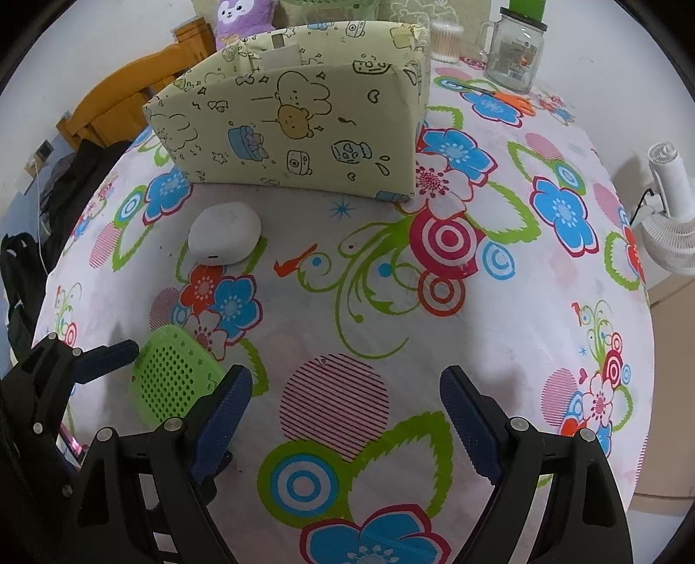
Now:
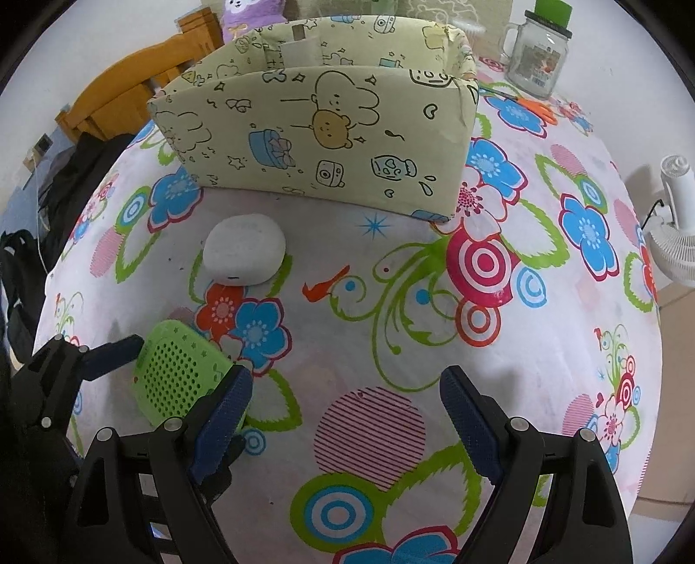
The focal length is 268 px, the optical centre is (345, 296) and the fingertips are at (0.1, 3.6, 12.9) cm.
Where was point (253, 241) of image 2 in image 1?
[231, 225]
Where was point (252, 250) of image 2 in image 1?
[230, 233]
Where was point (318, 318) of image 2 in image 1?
[287, 291]
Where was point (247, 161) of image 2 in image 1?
[228, 156]
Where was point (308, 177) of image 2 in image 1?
[280, 167]
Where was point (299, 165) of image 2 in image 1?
[272, 157]
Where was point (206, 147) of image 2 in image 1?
[193, 145]
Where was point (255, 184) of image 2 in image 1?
[237, 178]
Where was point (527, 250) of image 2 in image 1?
[494, 226]
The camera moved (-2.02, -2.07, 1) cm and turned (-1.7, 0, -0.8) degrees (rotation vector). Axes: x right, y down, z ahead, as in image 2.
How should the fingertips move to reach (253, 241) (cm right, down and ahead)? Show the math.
In image 1: (231, 225)
Lens distortion: too large to triangulate
Estimated depth ≈ 14.7 cm
Right of the camera ≈ -5.4 cm
Down from the camera ≈ -3.2 cm
From the fingertips = (right, down, depth) - fingertips = (-5.4, -3.2, 14.7) - (0.1, 3.6, 12.9) = (-5.5, -6.8, 1.8) cm
Between the fingers? no
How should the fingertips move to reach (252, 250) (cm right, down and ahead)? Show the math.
In image 1: (230, 233)
Lens distortion: too large to triangulate
Estimated depth ≈ 14.4 cm
Right of the camera ≈ -5.3 cm
Down from the camera ≈ -2.6 cm
From the fingertips = (right, down, depth) - fingertips = (-5.3, -2.6, 14.4) - (0.1, 3.6, 12.9) = (-5.4, -6.2, 1.5) cm
Between the fingers? no
